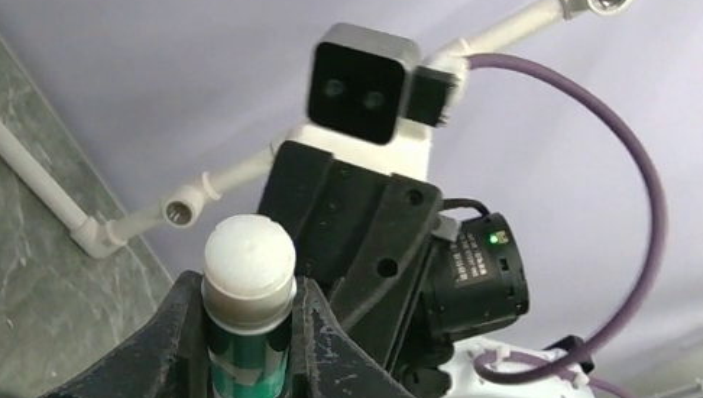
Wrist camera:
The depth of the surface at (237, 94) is 801mm.
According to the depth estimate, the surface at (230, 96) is 803mm from the camera.
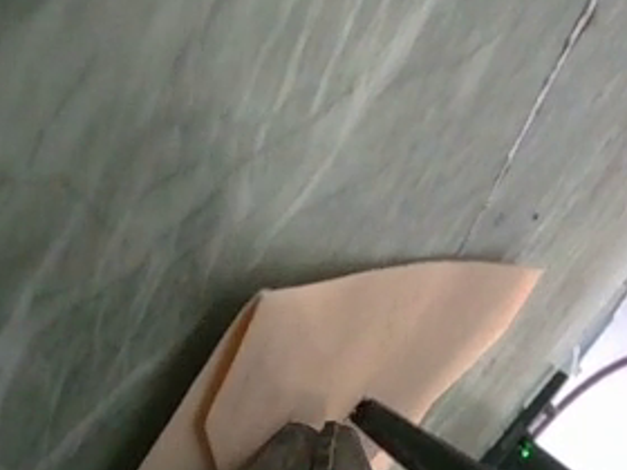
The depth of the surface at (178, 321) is 90mm.
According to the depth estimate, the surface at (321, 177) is 98mm from the camera.
